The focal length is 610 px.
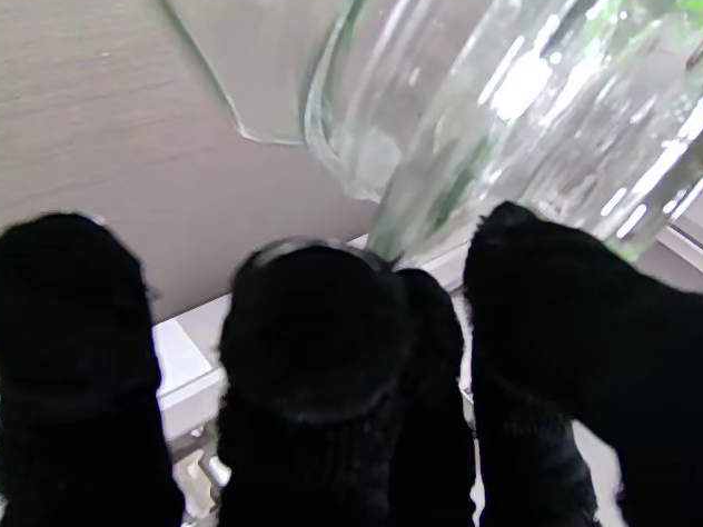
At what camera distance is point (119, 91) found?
10.64 inches

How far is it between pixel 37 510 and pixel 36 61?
205 mm

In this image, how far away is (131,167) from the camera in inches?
12.42

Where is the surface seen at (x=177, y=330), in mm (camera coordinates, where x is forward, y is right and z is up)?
(472, -133, -52)

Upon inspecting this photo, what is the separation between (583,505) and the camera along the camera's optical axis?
0.387 feet

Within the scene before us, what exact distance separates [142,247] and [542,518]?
1.046 ft

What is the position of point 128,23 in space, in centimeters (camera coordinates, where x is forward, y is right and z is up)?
(24.6, -8.8, 9.5)

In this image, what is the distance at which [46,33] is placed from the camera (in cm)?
22.9

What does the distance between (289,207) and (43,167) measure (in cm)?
19.8

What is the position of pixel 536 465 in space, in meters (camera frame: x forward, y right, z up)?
(0.120, 0.037, -0.041)

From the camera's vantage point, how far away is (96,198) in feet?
1.04

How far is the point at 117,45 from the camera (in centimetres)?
25.0

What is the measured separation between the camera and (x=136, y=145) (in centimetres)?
30.4

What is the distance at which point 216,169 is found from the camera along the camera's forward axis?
36.2cm

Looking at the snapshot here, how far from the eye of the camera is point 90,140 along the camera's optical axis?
283 mm
